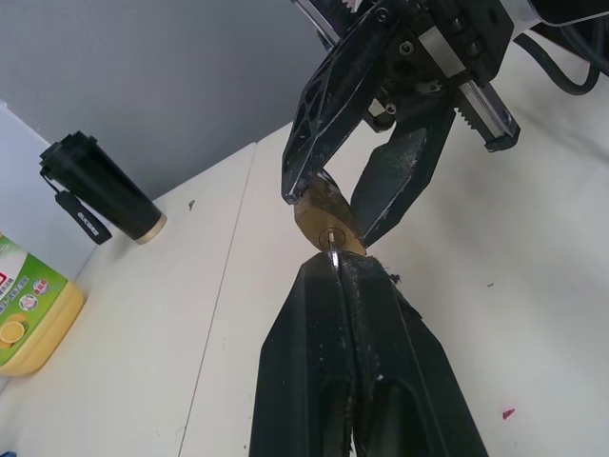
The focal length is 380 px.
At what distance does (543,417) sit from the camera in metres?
0.175

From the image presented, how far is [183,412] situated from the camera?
30.1 centimetres

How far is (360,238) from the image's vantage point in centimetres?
11.2

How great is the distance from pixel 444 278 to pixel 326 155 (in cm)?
17.6

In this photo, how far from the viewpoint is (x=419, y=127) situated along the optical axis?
138 mm

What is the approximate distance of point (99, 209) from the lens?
0.593m

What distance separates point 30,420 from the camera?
16.82 inches

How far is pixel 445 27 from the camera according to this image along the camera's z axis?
0.119m

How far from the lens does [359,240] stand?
0.362ft

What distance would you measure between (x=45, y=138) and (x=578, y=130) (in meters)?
0.888

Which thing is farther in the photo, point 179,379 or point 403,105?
point 179,379

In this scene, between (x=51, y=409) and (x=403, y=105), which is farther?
(x=51, y=409)

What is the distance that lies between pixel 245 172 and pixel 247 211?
0.126 metres

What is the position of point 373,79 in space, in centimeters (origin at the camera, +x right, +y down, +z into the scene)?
(2.2, -4.7, 11.6)

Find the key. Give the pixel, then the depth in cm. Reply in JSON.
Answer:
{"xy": [332, 243], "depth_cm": 10.5}

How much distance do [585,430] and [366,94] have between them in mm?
174

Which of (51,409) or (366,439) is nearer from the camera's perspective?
(366,439)

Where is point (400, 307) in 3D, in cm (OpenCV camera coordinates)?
(1.8, 1.4, 7.0)
